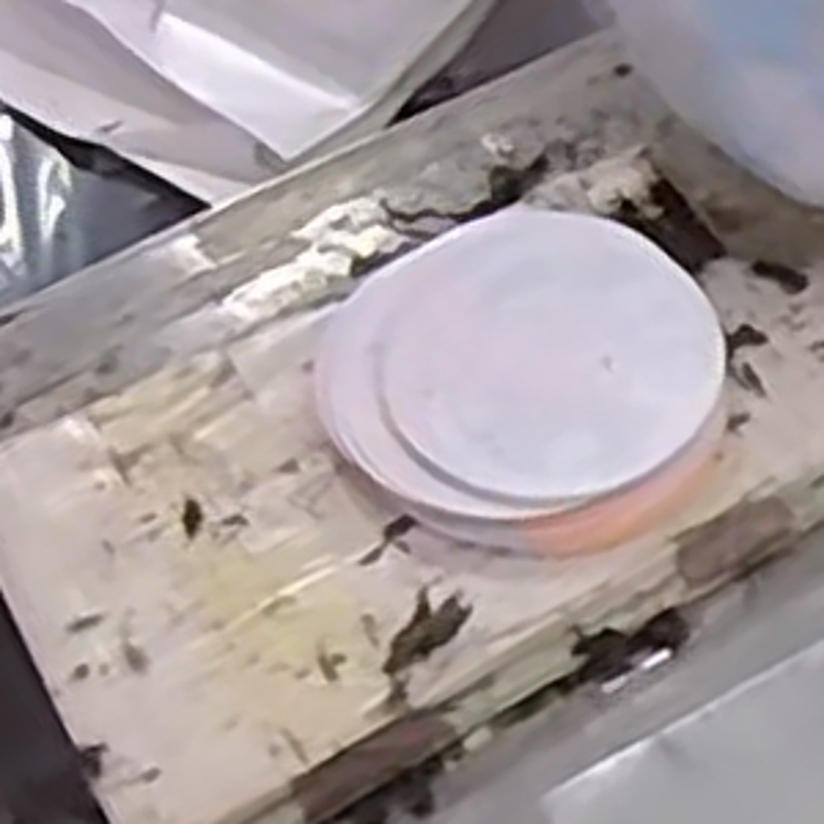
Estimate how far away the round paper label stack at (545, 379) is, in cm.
61.9
